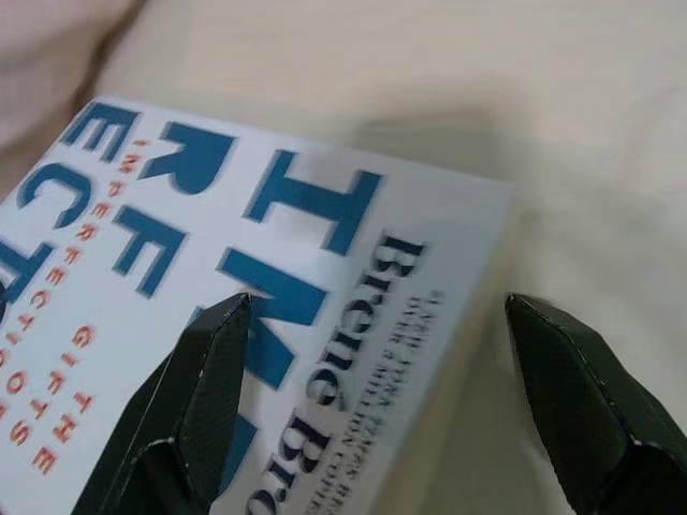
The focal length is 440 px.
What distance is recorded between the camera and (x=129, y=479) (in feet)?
0.200

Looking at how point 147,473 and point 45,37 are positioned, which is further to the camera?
point 45,37

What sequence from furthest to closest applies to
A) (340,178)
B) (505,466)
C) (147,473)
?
(340,178) > (505,466) > (147,473)

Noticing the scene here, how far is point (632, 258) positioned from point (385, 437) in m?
0.071

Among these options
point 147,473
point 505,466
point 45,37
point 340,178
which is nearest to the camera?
point 147,473

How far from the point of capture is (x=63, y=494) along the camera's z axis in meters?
0.116

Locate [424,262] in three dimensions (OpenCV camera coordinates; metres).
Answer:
(0.019, 0.003, 0.103)

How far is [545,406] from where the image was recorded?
3.41 inches

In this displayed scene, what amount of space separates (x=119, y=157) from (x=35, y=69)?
74 mm

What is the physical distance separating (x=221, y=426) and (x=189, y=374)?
15mm

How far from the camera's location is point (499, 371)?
0.095 metres

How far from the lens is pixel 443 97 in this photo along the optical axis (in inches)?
4.97

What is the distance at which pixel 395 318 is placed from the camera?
10.1cm

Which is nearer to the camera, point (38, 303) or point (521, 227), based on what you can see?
point (521, 227)

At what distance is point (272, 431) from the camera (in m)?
0.103

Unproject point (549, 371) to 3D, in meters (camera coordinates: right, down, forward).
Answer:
(0.040, 0.024, 0.086)

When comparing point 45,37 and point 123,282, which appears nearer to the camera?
point 123,282

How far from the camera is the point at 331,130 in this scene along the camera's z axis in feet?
0.447

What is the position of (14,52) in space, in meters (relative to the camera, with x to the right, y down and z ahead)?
(-0.141, -0.084, 0.184)

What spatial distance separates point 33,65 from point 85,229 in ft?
0.309

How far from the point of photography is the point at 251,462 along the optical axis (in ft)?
0.335

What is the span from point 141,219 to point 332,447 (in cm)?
9.8

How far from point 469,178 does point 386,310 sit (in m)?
0.042
